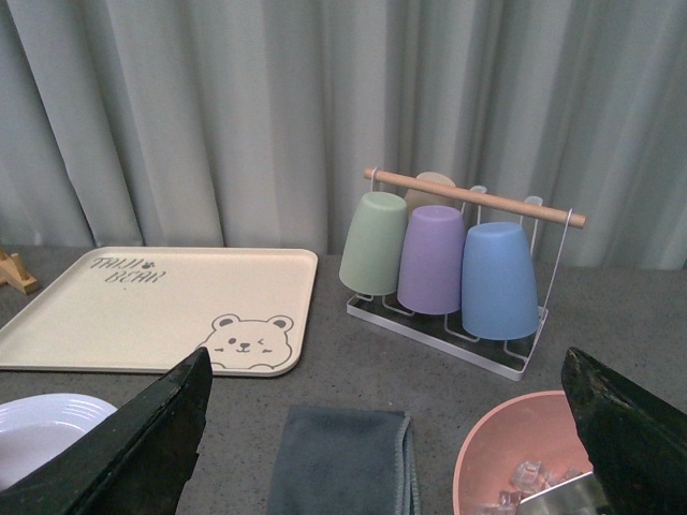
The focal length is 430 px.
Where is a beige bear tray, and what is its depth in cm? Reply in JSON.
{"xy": [130, 308], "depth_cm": 58.7}
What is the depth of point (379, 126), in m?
0.604
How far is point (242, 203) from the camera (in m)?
0.678
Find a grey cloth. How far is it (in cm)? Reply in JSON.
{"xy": [345, 460], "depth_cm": 37.6}
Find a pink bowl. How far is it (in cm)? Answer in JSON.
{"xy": [530, 426], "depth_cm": 32.9}
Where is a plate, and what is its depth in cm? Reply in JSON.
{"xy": [41, 424], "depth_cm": 38.7}
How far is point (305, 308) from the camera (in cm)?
57.4
